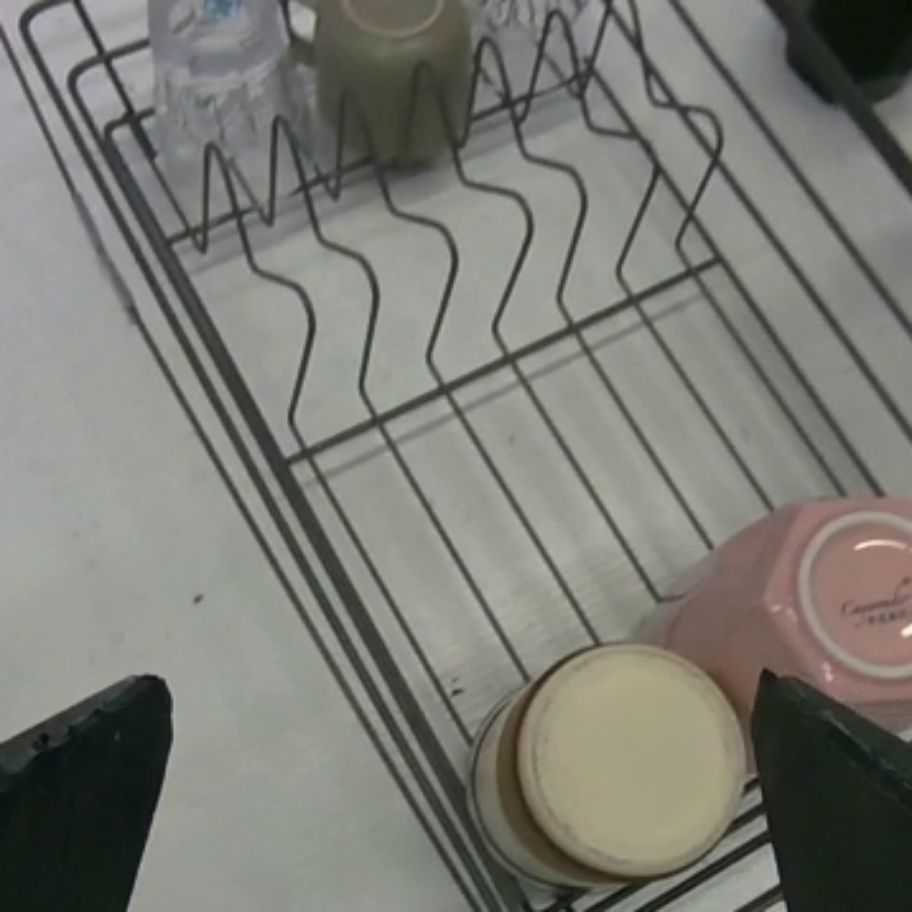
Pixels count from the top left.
To back the gripper away from the beige cup located at (393,57) along the image's horizontal axis, should it move left or right?
Right.
In the image, is the beige cup located at (393,57) down or up with respect to the pink cup located at (839,594)?
Up.
As seen in the picture, which way should the gripper move horizontally to make room between itself and the pink cup located at (839,594)?
Left.
After a forward step of 40 mm, would the gripper's fingertips sit short of the pink cup located at (839,594)?
Yes.
